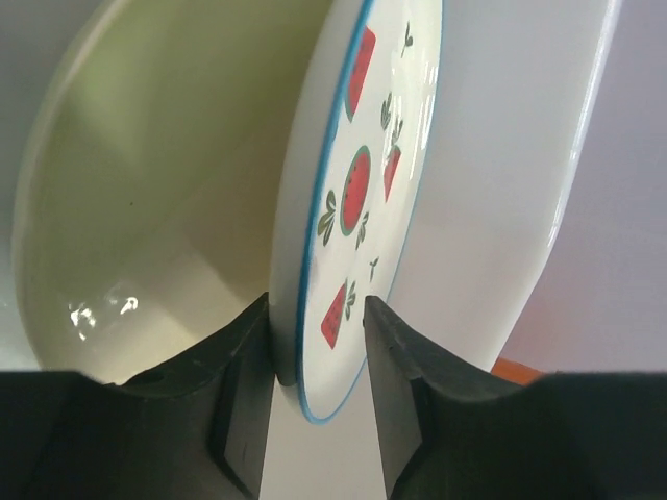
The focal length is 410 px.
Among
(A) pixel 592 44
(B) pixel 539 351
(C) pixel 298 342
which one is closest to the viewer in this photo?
(C) pixel 298 342

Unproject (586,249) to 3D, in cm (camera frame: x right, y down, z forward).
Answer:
(22.7, -0.4, 35.2)

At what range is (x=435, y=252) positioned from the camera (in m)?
0.305

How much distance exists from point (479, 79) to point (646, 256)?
0.690 ft

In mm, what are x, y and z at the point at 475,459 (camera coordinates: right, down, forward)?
(18, 25, 50)

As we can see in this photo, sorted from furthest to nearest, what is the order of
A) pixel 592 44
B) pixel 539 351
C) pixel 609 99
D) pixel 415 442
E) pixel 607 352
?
pixel 539 351 → pixel 607 352 → pixel 609 99 → pixel 592 44 → pixel 415 442

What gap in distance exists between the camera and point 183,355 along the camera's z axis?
0.089 m

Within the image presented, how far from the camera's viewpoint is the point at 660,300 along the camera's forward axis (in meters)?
0.344

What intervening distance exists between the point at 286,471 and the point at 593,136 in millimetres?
292

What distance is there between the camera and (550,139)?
24.3cm

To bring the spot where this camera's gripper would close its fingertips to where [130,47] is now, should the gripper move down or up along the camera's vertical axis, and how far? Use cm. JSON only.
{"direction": "up", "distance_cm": 8.7}

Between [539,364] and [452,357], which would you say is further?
[539,364]

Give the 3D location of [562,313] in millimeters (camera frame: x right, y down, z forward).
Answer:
(254, 63, 435)

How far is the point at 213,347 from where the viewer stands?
0.307ft

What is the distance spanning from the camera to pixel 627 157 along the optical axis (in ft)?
0.894

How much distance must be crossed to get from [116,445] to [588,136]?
0.329 metres

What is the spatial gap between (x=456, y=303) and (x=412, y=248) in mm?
56

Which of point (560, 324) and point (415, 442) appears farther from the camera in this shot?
point (560, 324)

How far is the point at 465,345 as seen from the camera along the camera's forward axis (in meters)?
0.258

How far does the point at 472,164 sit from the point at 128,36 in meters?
0.224

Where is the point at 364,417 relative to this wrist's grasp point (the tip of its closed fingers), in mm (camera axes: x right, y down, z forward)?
(24, 77, 87)

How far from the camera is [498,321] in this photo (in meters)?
0.268

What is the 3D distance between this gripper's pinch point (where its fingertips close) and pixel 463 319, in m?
0.153

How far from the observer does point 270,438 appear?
0.236 m

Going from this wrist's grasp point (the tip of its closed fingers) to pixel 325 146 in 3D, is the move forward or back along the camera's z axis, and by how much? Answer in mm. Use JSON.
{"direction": "back", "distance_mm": 51}

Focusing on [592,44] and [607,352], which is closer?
[592,44]

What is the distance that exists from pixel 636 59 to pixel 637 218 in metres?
0.122
